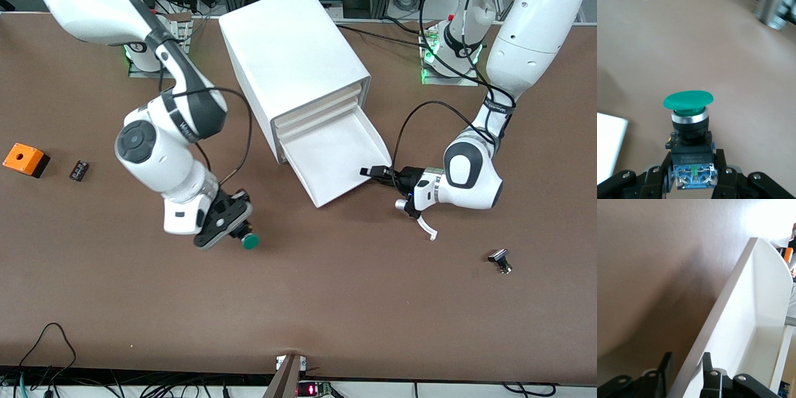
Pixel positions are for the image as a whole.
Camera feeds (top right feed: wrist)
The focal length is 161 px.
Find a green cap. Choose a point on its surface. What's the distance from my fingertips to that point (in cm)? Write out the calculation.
Where the fingertips would meet: at (697, 158), depth ≈ 16.4 cm
Green cap: at (688, 100), depth ≈ 12.1 cm
Ahead = object depth - fingertip depth = 12.1 - 16.4 = -4.3 cm
Right of the fingertips ≈ -0.4 cm
Down from the fingertips ≈ -5.9 cm
Straight-line distance = √(ahead² + right² + down²) = √((-4.3)² + (-0.4)² + (-5.9)²) = 7.3 cm
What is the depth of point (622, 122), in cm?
37.5
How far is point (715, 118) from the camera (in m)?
0.386
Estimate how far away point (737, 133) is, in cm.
37.4
